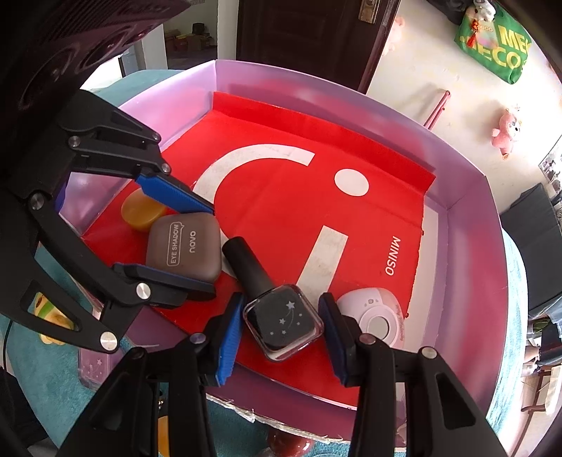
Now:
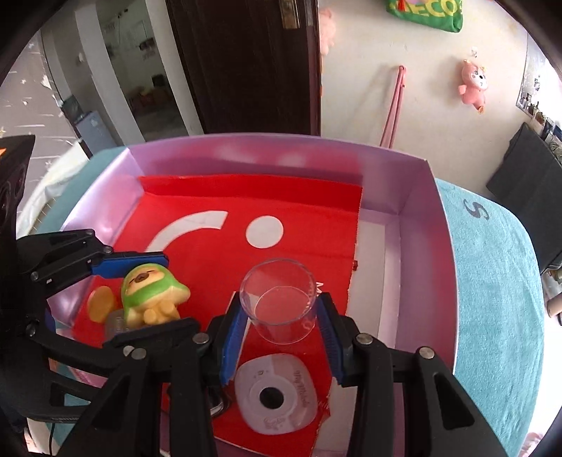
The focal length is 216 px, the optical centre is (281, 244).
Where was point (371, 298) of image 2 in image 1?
[429, 265]
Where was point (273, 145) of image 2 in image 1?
[382, 114]
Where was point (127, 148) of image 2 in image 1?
[212, 61]
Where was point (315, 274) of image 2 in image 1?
[394, 230]
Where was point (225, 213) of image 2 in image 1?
[312, 154]
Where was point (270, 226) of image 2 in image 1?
[357, 179]
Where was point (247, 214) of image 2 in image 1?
[334, 162]
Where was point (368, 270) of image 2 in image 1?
[428, 243]
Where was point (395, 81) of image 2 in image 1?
[437, 102]
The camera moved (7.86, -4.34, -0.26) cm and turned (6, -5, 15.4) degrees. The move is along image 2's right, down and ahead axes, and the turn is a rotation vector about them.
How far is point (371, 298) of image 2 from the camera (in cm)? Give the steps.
Same point in image 1: (429, 265)
Lens distortion: too large to triangulate
Depth by eye ≈ 14.6 cm
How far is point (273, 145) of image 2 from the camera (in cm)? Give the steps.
Same point in image 1: (382, 114)
Lens distortion: too large to triangulate
Depth by eye ≈ 16.0 cm
